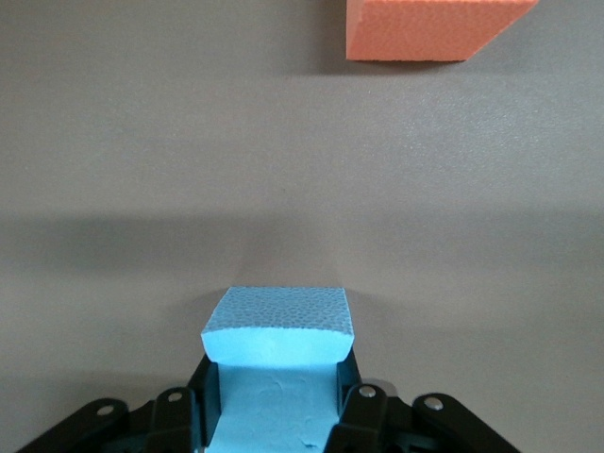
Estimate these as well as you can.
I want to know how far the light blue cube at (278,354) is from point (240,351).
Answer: about 1.4 cm
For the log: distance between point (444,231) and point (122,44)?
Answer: about 18.8 cm
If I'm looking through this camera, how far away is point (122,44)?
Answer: about 18.0 cm
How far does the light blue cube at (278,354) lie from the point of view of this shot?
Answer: about 13.2 cm
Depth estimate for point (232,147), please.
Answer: about 18.5 cm
